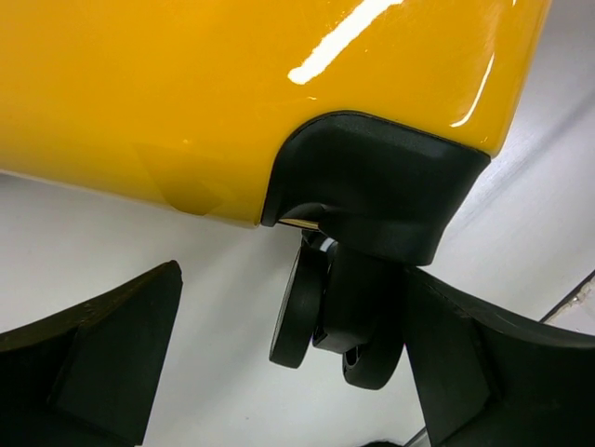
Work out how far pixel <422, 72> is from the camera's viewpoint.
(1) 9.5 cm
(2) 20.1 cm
(1) 9.5 cm
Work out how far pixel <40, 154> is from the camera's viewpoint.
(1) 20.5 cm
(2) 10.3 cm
(2) 10.3 cm
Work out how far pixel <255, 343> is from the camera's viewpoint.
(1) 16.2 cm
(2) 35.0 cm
(2) 35.0 cm
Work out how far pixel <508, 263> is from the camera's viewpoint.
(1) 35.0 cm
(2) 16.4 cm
(1) 35.0 cm
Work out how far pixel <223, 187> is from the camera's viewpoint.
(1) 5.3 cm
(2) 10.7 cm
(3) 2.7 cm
(2) 10.7 cm
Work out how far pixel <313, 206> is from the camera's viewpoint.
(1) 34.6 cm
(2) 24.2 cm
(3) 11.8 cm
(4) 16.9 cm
(3) 11.8 cm
